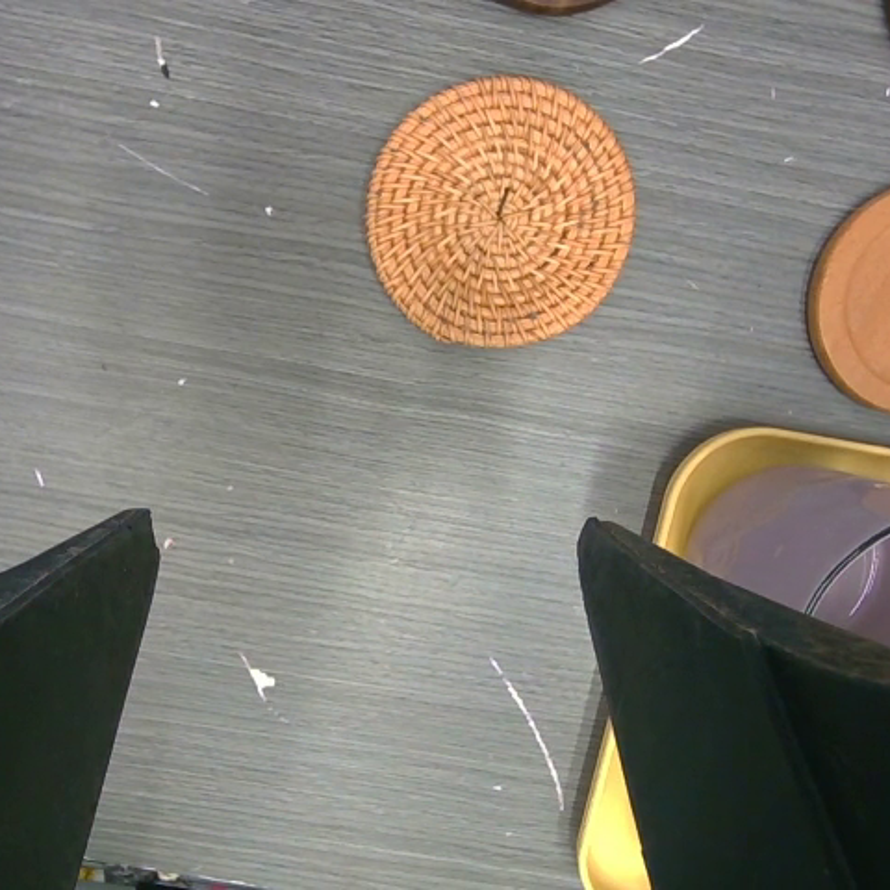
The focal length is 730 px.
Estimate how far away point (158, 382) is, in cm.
28.1
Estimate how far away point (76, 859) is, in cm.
11.1
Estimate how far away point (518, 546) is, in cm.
29.4
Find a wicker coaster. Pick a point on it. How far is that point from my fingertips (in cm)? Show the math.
Where the fingertips would meet: pixel (366, 530), depth ≈ 14.9 cm
Wicker coaster: pixel (501, 204), depth ≈ 26.6 cm
Forward = object depth - fingertip depth = 26.6 - 14.9 = 11.7 cm
Right of the fingertips ≈ 4.8 cm
Down from the fingertips ≈ -10.6 cm
Total distance = √(forward² + right² + down²) = √(11.7² + 4.8² + (-10.6)²) = 16.5 cm
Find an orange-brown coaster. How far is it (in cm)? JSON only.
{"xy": [889, 288], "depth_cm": 27.3}
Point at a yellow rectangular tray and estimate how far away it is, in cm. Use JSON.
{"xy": [733, 455], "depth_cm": 27.9}
